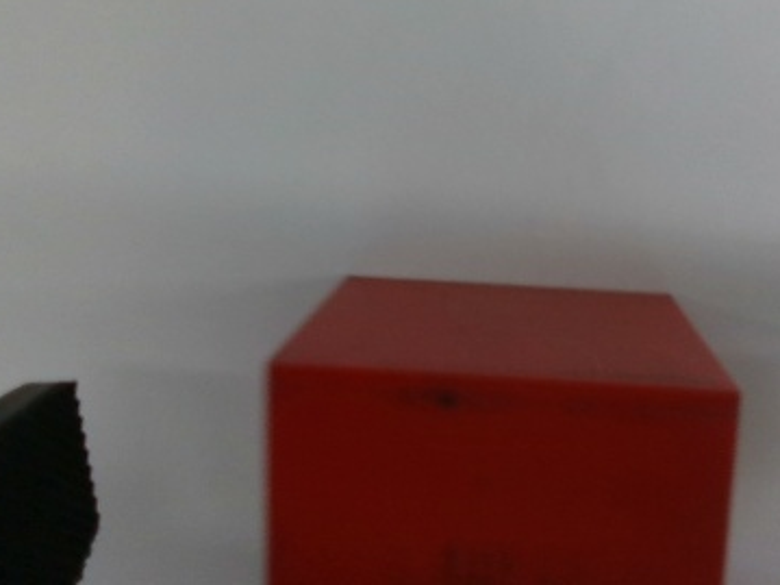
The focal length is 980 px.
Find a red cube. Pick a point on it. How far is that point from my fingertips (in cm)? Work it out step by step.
Where the fingertips would meet: pixel (513, 453), depth: about 11.9 cm
Red cube: pixel (505, 418), depth: about 10.8 cm
Forward = object depth - fingertip depth = 10.8 - 11.9 = -1.1 cm
Right of the fingertips: about -0.1 cm
Down from the fingertips: about -0.7 cm
Straight-line distance = sqrt(forward^2 + right^2 + down^2) = sqrt((-1.1)^2 + (-0.1)^2 + (-0.7)^2) = 1.3 cm
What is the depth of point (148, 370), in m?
0.16
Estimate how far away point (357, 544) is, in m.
0.11
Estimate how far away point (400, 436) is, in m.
0.11
